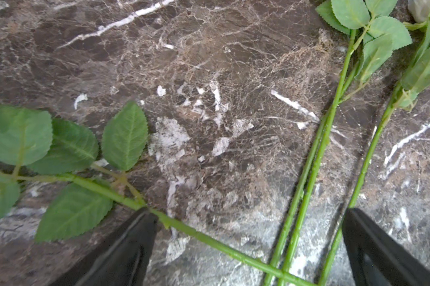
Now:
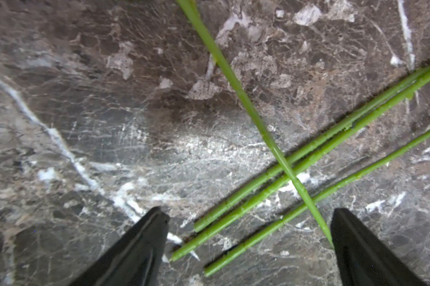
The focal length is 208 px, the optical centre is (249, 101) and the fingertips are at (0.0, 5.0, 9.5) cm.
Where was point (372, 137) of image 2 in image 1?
[331, 186]
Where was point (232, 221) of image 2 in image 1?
out of view
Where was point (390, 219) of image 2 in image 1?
[415, 243]
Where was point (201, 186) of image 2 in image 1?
out of view
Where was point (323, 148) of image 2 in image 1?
[297, 225]
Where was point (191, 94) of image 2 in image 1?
[168, 258]
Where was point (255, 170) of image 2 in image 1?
[254, 284]
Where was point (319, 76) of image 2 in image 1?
[255, 175]
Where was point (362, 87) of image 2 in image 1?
[292, 158]
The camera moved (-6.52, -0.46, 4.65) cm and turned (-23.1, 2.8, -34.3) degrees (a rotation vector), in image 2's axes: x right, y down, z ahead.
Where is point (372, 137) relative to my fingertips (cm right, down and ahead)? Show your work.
Match in image 1: (331, 186)
Lens distortion: small
Without the rotation = (331, 186) rotated by (23.1, -2.8, 34.3) degrees = (280, 126)
Shift in x = 280 - 372 = -92 px
Pixels from centre = 280 - 249 = 31 px
Depth = (focal length · move right - pixels from centre · move ahead) / shift = (208 · (-6.52) - 31 · 4.65) / (-92) = (-1356.16 - 144.15) / (-92) = -1500.31 / (-92) = 16.3 cm
Right of the camera = (x - centre x) · depth / focal length = (372 - 249) · 16.3 / 208 = 9.6 cm
Down from the camera = (y - centre y) · depth / focal length = (137 - 101) · 16.3 / 208 = 2.8 cm
From the fingertips = (right, down, depth) - fingertips = (9.6, 2.8, 16.3) - (0.0, 5.0, 9.5) = (9.6, -2.2, 6.8) cm
Would the fingertips close on that exact spot? no
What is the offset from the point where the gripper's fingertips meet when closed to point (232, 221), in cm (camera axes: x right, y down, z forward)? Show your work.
Match in image 1: out of view, so can't triangulate
Depth by eye ≈ 15.1 cm
Right of the camera ≈ -1.2 cm
Down from the camera ≈ 8.2 cm
From the fingertips = (right, down, depth) - fingertips = (-1.2, 8.2, 15.1) - (0.0, 5.0, 9.5) = (-1.2, 3.2, 5.6) cm
Would the fingertips close on that exact spot? no
